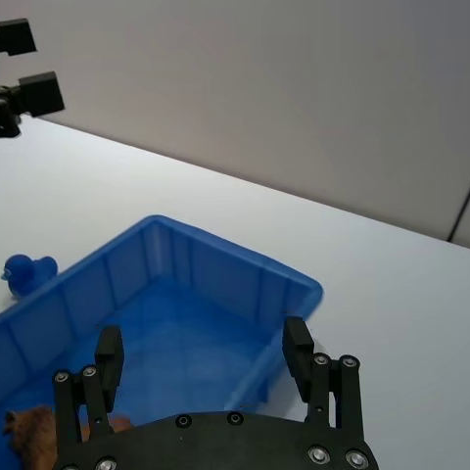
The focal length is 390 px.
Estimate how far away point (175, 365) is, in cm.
31.9
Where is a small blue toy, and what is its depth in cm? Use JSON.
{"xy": [27, 271], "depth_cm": 37.3}
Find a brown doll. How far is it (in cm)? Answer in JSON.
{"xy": [29, 437], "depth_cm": 23.8}
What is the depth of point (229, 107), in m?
0.54
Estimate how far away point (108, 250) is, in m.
0.33
